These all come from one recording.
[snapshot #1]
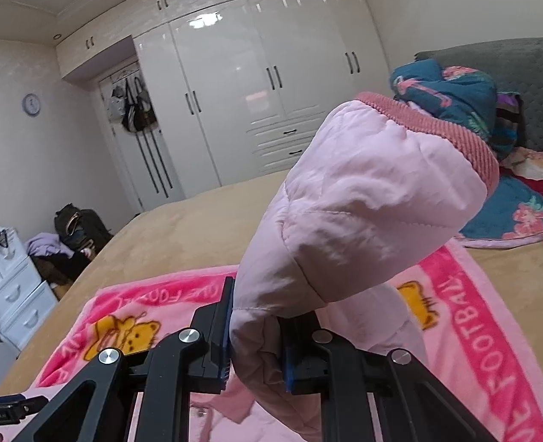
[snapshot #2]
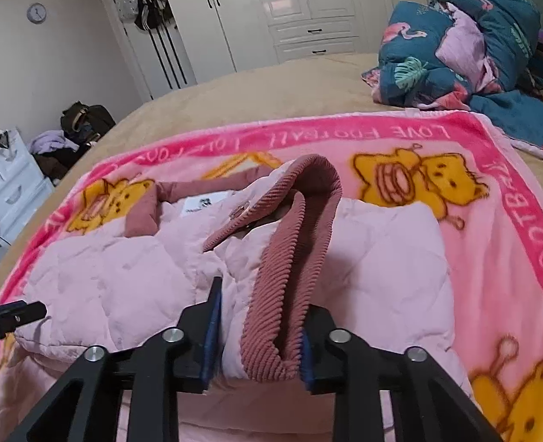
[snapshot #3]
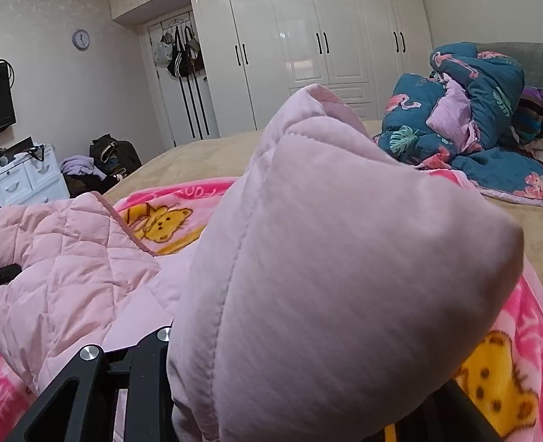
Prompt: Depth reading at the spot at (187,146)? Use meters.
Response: 1.61 m

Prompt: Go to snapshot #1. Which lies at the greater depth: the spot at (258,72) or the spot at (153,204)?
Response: The spot at (153,204)

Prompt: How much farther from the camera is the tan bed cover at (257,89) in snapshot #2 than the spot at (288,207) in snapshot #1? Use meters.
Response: 0.85 m

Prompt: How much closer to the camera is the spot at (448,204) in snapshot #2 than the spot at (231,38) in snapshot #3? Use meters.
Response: 1.82 m

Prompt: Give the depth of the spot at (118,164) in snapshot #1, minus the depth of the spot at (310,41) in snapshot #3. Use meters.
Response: 0.91 m

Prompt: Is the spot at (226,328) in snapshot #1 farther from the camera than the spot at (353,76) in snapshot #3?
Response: Nope

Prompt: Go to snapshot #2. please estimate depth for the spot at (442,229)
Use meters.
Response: 0.27 m

